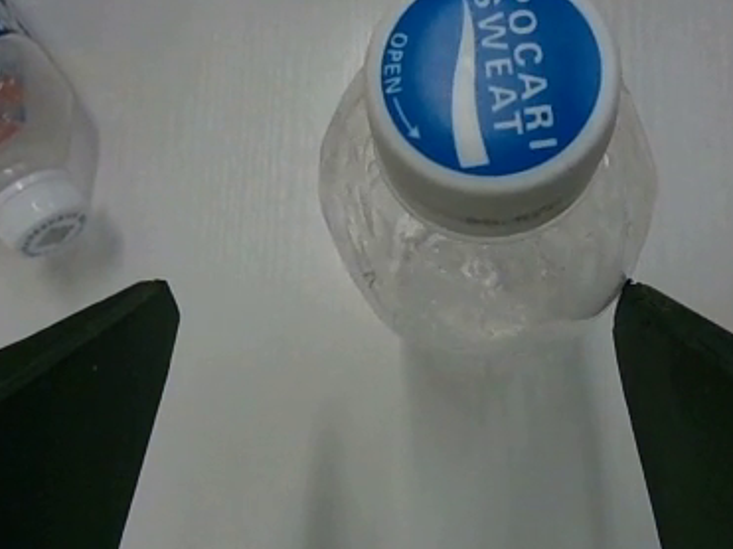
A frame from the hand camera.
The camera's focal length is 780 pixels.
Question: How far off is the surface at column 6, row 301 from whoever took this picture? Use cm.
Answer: That's 31.2cm.

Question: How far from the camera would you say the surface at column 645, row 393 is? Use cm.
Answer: Its depth is about 13.2cm.

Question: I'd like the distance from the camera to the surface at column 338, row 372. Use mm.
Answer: Somewhere near 293mm.

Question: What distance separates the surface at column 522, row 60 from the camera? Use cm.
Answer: Estimated at 8.5cm.

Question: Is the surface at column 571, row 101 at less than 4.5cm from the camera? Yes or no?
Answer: no

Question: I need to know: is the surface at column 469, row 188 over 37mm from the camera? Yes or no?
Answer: yes

